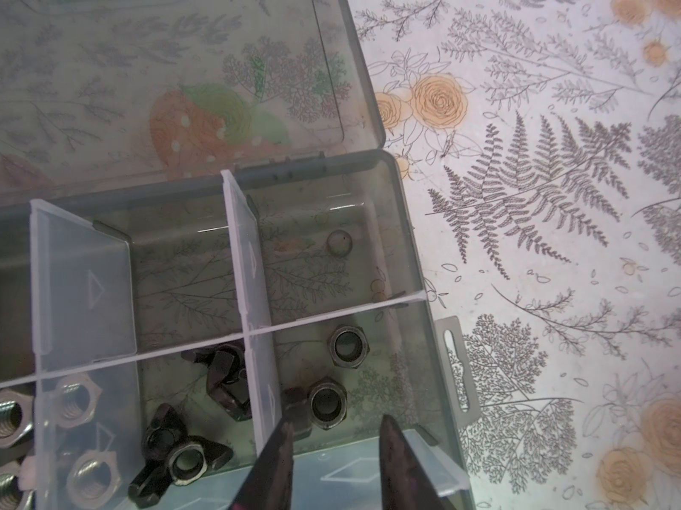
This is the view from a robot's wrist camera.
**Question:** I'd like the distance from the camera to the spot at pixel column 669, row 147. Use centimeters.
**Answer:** 20.5 centimeters

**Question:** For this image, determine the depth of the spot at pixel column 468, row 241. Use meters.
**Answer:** 0.182 meters

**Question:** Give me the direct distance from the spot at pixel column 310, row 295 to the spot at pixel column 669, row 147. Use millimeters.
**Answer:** 268 millimeters

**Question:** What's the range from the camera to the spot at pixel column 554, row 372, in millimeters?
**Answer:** 168 millimeters

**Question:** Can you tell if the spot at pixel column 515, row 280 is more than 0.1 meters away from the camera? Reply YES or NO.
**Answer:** YES

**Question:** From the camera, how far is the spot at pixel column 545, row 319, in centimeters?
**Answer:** 17.4 centimeters

